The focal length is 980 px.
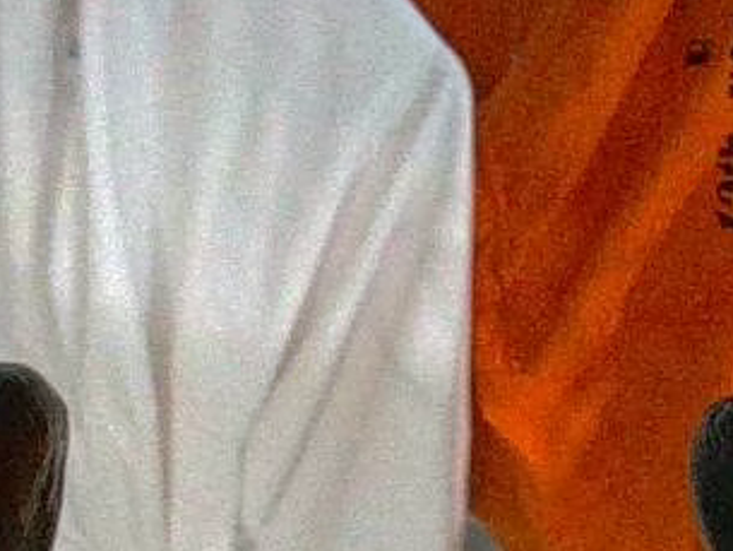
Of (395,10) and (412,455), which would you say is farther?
(412,455)

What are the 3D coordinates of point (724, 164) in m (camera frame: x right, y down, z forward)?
(0.154, -0.047, 0.433)

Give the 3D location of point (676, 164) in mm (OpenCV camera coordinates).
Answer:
(138, -48, 446)

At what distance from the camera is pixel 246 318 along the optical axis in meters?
0.479

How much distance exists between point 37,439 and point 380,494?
0.430 m

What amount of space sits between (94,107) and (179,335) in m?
0.121

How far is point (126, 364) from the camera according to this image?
51.6 centimetres

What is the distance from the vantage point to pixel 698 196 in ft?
1.469

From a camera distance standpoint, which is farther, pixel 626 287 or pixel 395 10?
pixel 626 287

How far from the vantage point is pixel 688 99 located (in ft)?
1.441

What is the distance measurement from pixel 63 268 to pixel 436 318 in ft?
0.672

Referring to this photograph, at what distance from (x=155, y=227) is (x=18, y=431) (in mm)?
394

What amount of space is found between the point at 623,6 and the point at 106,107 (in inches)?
9.06

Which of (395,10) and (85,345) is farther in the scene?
(85,345)

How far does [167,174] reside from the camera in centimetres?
45.3

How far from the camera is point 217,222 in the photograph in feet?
1.499

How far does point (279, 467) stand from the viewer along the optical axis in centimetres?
52.8

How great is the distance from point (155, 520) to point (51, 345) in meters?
0.125

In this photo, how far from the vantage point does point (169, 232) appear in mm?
467

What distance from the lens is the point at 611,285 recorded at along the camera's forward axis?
1.592ft

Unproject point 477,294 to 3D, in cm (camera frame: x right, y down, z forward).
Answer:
(5.8, 1.1, 52.1)
